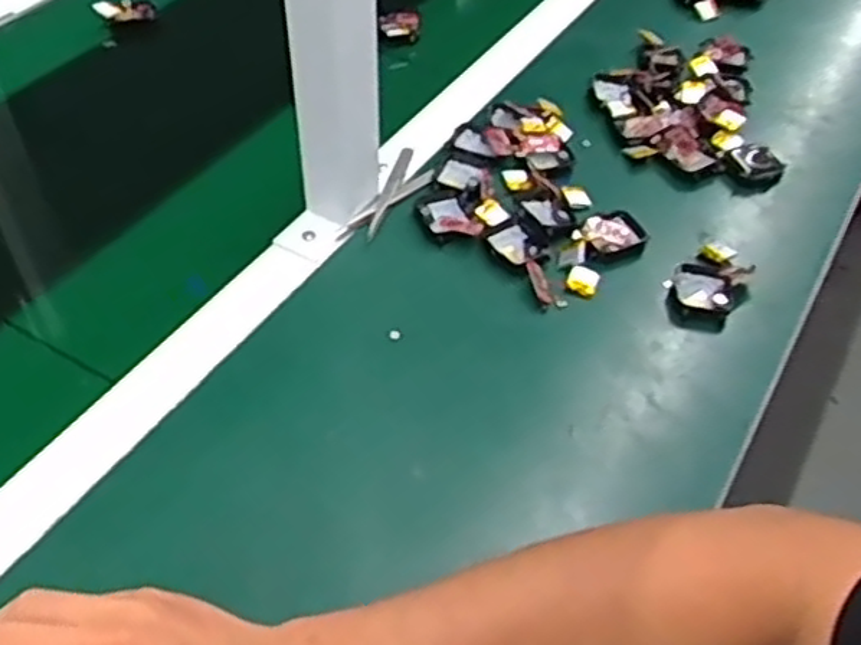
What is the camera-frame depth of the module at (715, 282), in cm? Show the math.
Opposite edges: (735, 251), (679, 326)
Real size across the line of sight ≈ 6.5 cm
Apparent size = sqrt((735 - 679)^2 + (326 - 251)^2) = 94 px
Focal length ≈ 880 px
Depth = focal length * real size / apparent size = 880 * 6.5 / 94 = 60.9 cm
